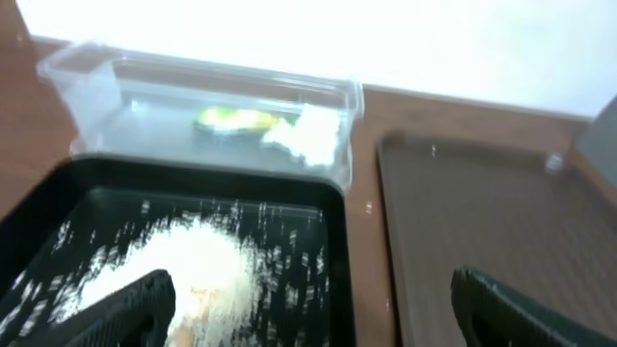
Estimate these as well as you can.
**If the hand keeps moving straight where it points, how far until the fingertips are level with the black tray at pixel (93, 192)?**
20.6 cm

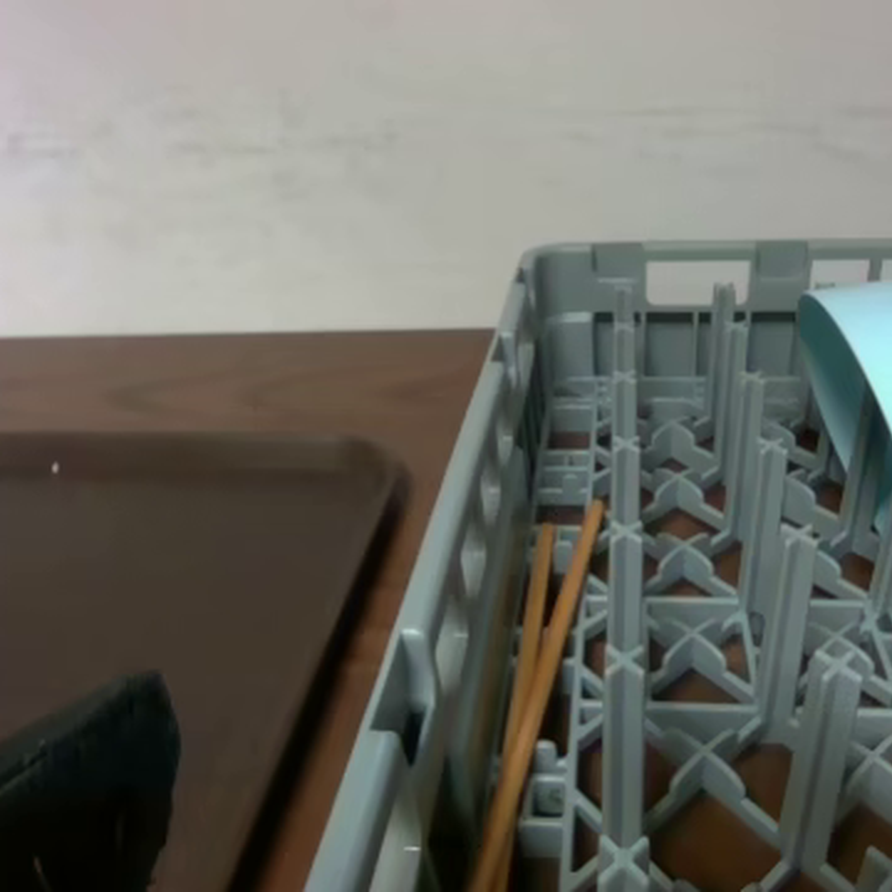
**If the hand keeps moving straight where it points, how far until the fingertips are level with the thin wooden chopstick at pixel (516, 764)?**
12.0 cm

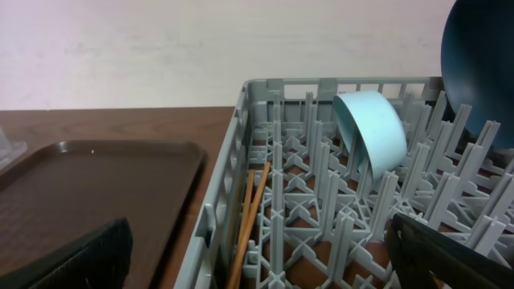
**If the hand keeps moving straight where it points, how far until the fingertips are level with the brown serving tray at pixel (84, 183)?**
25.4 cm

